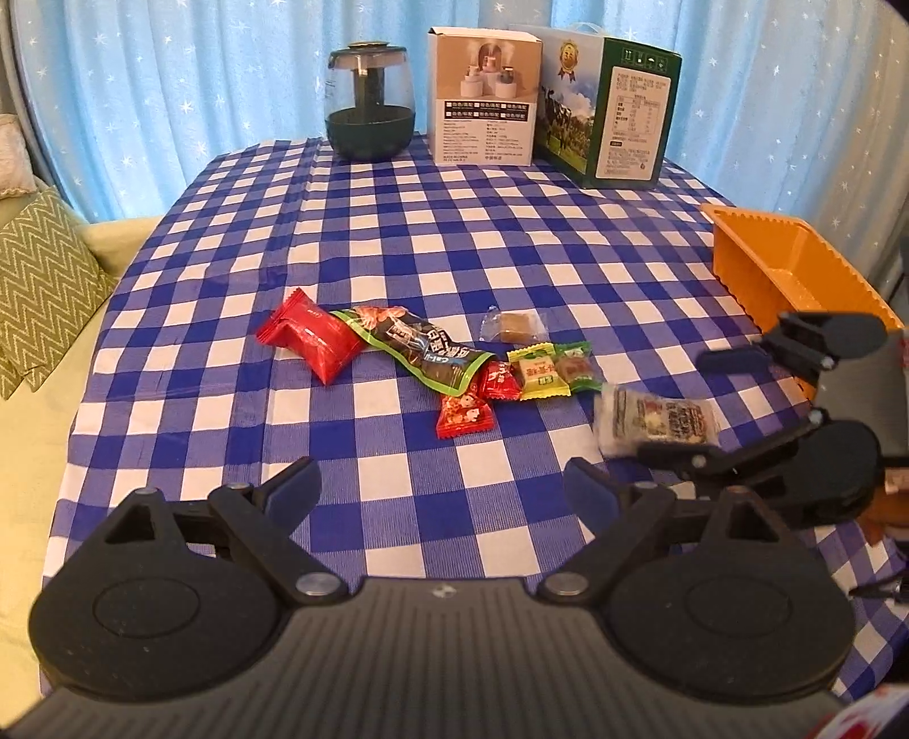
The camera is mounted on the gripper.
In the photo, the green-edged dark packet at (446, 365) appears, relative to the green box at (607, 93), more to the left.
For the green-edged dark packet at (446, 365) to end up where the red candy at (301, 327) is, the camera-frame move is 4 inches to the left, 1 inch up and 0 inches forward.
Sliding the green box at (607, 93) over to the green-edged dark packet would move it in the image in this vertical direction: down.
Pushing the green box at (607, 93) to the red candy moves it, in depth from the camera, closer
